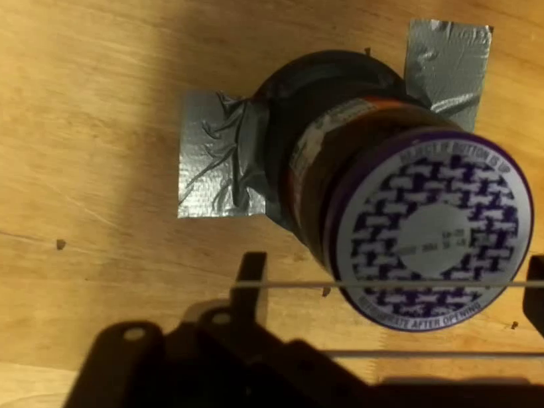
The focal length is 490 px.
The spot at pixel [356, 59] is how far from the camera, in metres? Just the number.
0.249
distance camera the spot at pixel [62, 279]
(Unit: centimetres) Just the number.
27.2
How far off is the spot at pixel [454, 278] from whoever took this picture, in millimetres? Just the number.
144
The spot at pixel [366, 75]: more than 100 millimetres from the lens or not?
yes
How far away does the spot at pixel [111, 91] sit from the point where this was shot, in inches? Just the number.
9.6
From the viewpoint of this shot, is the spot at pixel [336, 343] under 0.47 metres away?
yes
